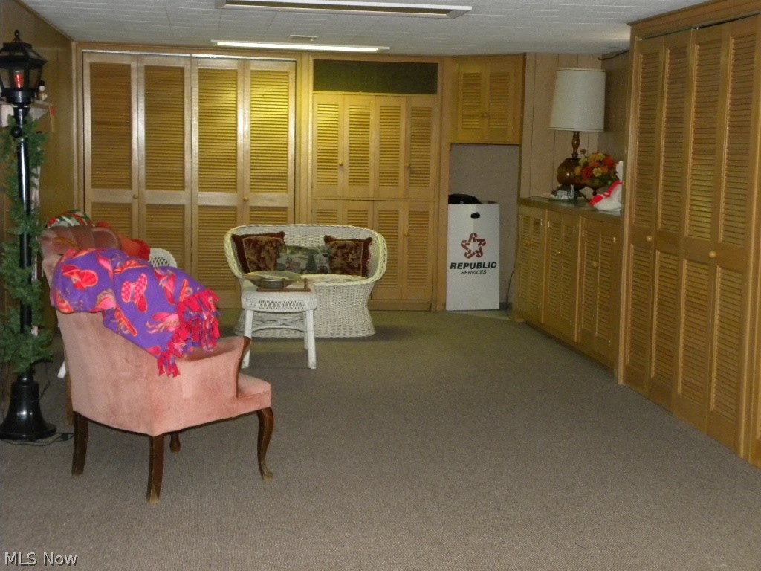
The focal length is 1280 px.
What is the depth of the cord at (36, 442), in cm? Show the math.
Edges: (0, 440), (71, 433)
True span ≈ 33.3 cm
Apparent span = sqrt((71 - 0)^2 + (440 - 433)^2) = 71 px
Distance = focal length * true span / apparent span = 1280 * 33.3 / 71 = 600.3 cm
